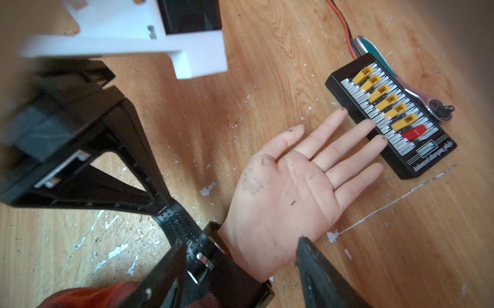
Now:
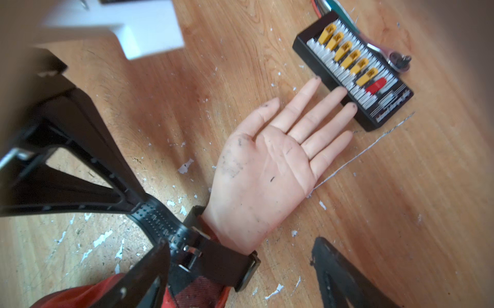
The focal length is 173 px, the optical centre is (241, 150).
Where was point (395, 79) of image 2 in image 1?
[435, 128]
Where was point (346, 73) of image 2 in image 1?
[381, 116]
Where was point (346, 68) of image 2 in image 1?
[382, 111]
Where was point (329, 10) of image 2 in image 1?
[365, 52]
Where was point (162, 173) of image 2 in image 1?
[184, 192]
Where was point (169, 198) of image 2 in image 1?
hidden
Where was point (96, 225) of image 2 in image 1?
[114, 236]
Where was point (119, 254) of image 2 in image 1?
[130, 270]
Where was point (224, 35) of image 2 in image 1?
[259, 66]
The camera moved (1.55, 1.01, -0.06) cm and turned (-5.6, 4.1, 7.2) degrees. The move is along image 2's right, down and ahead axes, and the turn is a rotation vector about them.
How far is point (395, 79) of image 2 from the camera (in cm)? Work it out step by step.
In image 1: (435, 128)
Lens distortion: small, but non-square pixels can throw off triangulation
Depth: about 21.0 cm
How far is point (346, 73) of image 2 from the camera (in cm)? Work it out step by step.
In image 1: (381, 116)
Lens distortion: small, but non-square pixels can throw off triangulation
Depth: about 21.0 cm
